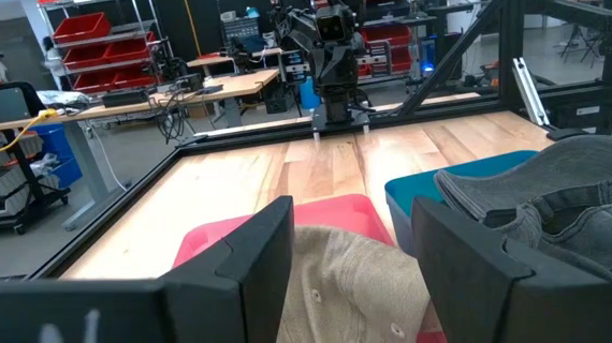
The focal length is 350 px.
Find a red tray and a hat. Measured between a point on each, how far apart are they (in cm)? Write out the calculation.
Red tray: pixel (85, 27), depth: about 494.4 cm
Hat: pixel (357, 300), depth: about 20.6 cm
Gap across the image: about 392.9 cm
Depth gap = 494.4 - 20.6 = 473.8 cm
Distance = sqrt(gap across the image^2 + depth gap^2) = sqrt(392.9^2 + 473.8^2) = 615.5 cm
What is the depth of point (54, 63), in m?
4.906
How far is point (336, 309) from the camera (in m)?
0.220
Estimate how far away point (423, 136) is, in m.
0.684
